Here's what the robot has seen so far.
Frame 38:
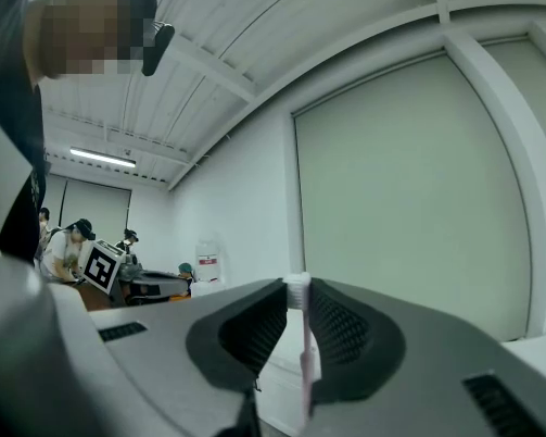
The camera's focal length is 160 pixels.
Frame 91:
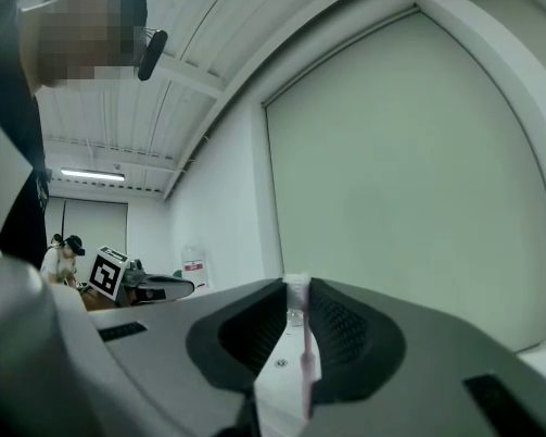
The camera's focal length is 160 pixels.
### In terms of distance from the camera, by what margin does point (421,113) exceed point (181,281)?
0.7 feet

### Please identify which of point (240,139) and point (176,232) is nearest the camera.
point (240,139)

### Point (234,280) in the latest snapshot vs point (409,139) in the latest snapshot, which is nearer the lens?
point (409,139) in the latest snapshot

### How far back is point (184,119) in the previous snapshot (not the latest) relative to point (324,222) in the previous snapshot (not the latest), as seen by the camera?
2.3 feet

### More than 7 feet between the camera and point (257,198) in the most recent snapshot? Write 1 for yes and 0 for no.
0

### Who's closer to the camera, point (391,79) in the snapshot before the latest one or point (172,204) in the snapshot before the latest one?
point (391,79) in the snapshot before the latest one

